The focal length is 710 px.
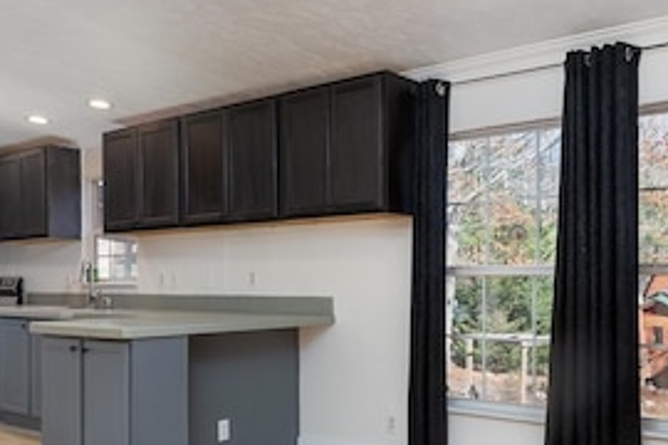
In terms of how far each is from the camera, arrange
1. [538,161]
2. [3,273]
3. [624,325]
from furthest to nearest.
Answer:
1. [3,273]
2. [538,161]
3. [624,325]

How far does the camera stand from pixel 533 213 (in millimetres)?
3907

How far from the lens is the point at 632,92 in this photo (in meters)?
3.44

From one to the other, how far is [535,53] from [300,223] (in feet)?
5.92

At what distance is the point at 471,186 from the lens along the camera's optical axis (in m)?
4.19

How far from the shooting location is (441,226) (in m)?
4.03

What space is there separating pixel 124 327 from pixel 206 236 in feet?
6.79

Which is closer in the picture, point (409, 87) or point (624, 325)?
point (624, 325)

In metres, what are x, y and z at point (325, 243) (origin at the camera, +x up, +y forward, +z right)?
(-0.16, 4.71, -0.05)

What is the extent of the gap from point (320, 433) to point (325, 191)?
1.61 meters

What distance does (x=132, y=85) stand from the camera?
479 cm

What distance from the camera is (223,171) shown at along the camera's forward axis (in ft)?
15.9

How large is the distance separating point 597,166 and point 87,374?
8.96 feet

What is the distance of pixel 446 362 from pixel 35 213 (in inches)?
162

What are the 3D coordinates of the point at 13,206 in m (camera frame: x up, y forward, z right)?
(0.11, 6.58, -2.89)

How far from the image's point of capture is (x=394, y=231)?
173 inches

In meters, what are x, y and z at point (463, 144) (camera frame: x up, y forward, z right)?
(0.44, 4.24, 0.77)

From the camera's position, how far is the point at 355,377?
4454 mm

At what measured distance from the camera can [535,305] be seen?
152 inches

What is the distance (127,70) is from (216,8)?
1.21 metres

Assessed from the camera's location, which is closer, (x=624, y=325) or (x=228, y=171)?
(x=624, y=325)

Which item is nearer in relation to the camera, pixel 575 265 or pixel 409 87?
pixel 575 265

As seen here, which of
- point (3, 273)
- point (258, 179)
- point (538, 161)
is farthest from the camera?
point (3, 273)
